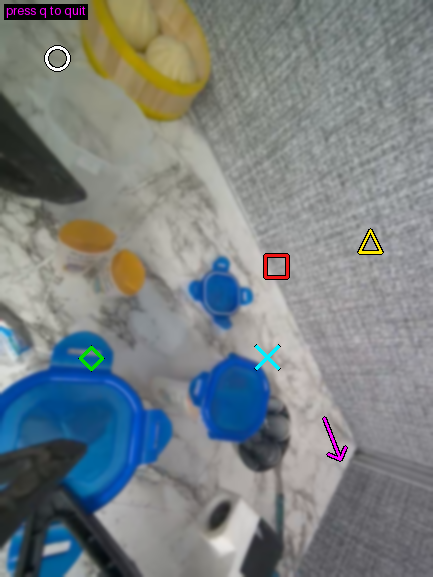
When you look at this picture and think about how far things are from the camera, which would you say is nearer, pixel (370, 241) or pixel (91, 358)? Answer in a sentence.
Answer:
It looks like pixel (91, 358) is nearer.
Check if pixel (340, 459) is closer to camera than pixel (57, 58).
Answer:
no
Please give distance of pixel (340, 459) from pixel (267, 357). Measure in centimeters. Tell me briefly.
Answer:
Just about 35.2 cm.
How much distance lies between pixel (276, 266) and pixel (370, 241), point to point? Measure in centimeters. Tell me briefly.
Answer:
16.4 cm
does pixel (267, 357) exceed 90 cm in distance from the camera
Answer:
no
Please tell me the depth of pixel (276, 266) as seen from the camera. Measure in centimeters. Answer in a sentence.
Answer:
Its depth is about 52.3 cm.
